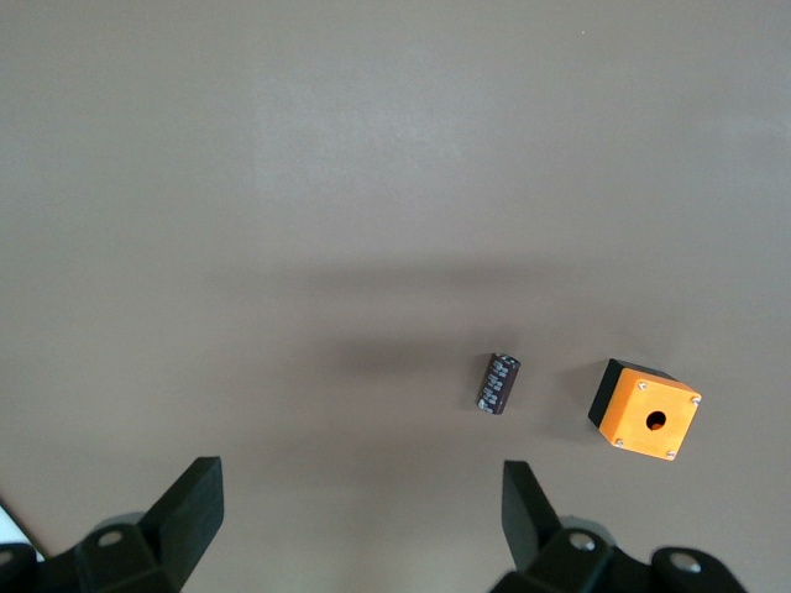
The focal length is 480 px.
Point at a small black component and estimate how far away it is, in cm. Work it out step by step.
Position in the image: (497, 383)
Edge pixels: (486, 412), (507, 355)
Apparent size = sqrt((507 - 486)^2 + (412 - 355)^2) = 61 px
True size ≈ 6.8 cm
Distance from the camera = focal length * true size / apparent size = 480 * 6.8 / 61 = 53.5 cm
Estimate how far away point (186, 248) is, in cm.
50.4
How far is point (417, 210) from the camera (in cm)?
50.0
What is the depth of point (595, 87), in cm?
47.6
